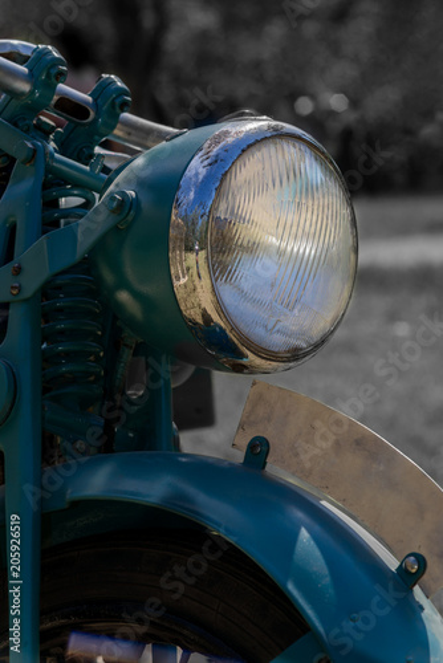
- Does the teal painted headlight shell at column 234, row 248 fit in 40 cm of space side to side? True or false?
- true
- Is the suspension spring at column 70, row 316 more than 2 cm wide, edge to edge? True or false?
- true
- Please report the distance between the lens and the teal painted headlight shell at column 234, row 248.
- The camera sees the teal painted headlight shell at column 234, row 248 at a depth of 105.0 cm.
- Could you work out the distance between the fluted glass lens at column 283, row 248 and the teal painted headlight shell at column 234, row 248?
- Going straight from the fluted glass lens at column 283, row 248 to the teal painted headlight shell at column 234, row 248 covers 4.4 cm.
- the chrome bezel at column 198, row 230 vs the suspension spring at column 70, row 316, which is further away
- For the chrome bezel at column 198, row 230 versus the suspension spring at column 70, row 316, the deeper object is the suspension spring.
